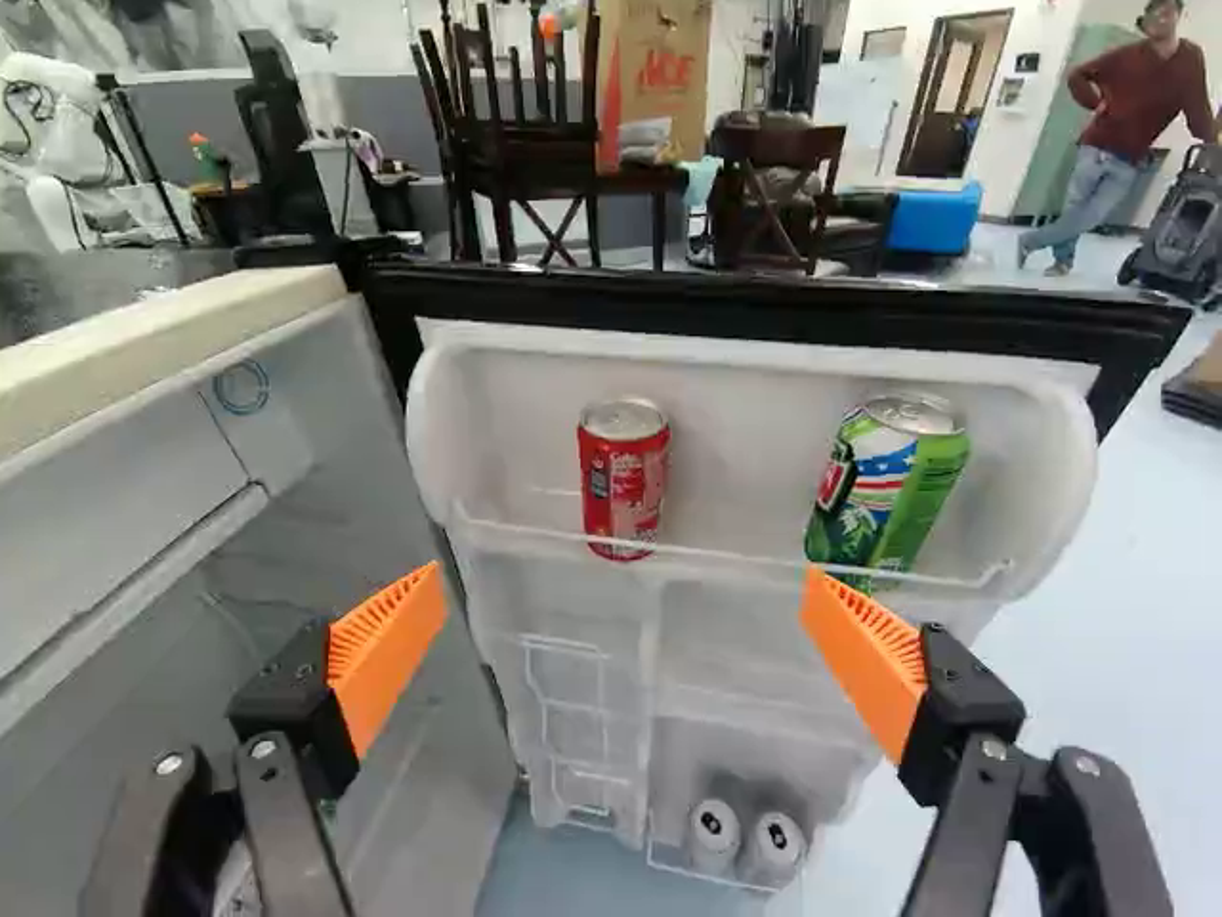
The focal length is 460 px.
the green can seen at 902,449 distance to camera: 23 cm
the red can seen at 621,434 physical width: 5 cm
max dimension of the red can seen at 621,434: 9 cm
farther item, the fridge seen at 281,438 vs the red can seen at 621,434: The fridge
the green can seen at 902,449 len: 10 cm
